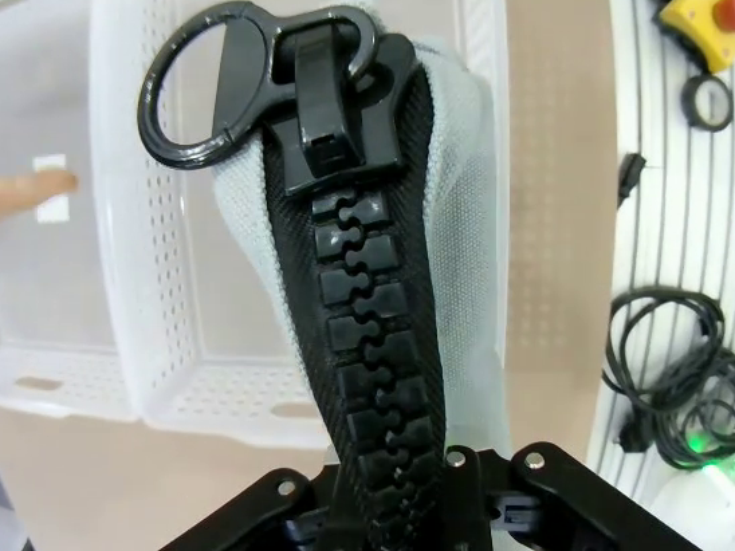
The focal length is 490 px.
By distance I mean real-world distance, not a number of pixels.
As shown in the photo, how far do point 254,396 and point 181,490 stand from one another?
16.5 centimetres

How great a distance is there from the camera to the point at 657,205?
42.1 cm

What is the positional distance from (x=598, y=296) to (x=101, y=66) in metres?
0.341

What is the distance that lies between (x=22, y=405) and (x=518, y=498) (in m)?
0.340

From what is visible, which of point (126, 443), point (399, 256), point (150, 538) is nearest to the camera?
point (399, 256)

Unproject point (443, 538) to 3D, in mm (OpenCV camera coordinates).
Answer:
(13, 46, 76)

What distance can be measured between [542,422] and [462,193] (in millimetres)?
283

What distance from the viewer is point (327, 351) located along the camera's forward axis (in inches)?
3.28

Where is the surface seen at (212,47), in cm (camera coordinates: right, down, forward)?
(-10.1, -14.8, 28.2)

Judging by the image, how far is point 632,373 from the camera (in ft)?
1.515

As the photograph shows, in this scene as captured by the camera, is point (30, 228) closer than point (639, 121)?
Yes

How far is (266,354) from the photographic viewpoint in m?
0.331

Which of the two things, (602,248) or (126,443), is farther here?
(126,443)

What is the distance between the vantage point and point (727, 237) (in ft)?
1.379

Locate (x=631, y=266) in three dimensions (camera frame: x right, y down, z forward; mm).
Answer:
(262, -9, 436)

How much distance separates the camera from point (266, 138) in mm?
90

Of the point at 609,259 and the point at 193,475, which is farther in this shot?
the point at 193,475

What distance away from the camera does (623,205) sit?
1.376ft

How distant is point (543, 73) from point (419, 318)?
25.5 cm

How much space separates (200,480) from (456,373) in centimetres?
33.2

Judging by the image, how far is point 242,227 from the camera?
0.305 feet

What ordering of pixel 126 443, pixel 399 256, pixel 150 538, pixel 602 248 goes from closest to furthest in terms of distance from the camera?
1. pixel 399 256
2. pixel 602 248
3. pixel 126 443
4. pixel 150 538

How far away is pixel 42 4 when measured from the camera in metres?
0.249
